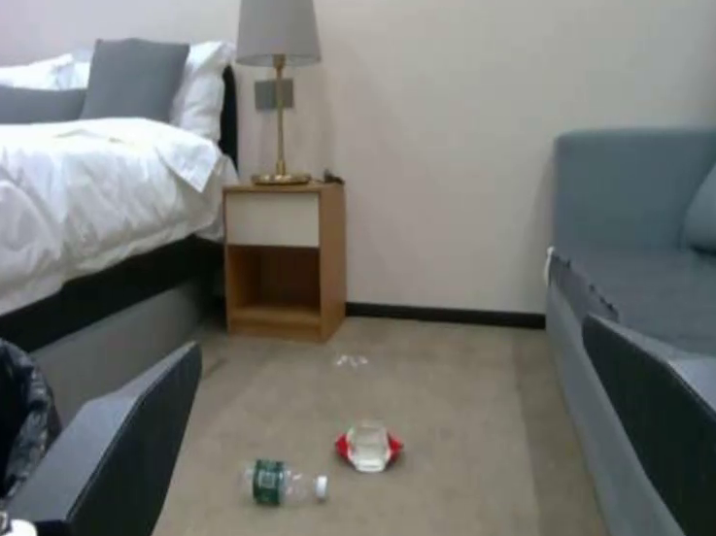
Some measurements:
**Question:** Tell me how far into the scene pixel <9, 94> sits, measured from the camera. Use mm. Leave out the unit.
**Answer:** 1925

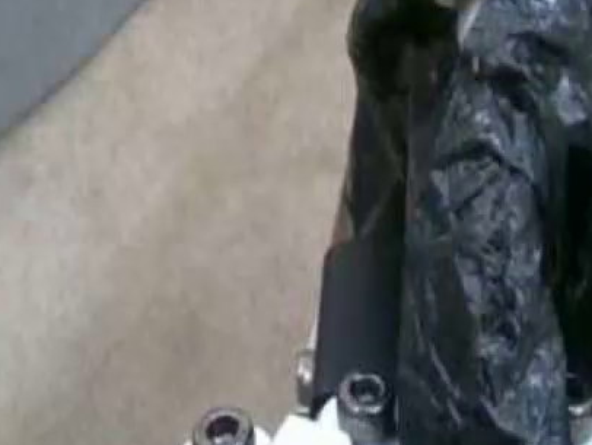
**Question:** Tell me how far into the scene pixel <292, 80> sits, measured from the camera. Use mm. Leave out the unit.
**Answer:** 667

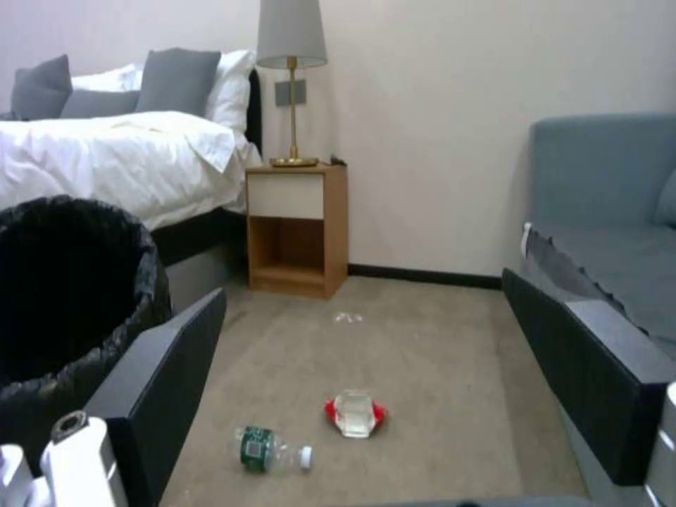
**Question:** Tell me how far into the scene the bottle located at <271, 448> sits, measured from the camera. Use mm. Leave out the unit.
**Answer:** 725

